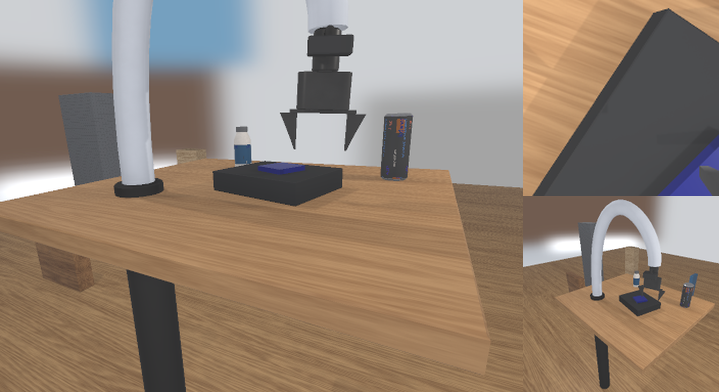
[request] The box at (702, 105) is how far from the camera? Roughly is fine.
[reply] I'd say 19 centimetres.
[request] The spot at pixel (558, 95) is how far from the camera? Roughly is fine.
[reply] I'd say 21 centimetres.
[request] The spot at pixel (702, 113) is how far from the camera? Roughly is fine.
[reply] I'd say 19 centimetres.
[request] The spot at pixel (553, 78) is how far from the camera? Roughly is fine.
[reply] I'd say 21 centimetres.
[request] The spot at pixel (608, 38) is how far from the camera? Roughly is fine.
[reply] I'd say 21 centimetres.
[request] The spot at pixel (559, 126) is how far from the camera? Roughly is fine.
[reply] I'd say 22 centimetres.
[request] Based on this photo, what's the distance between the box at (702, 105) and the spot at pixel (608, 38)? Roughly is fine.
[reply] About 7 centimetres, straight-line.
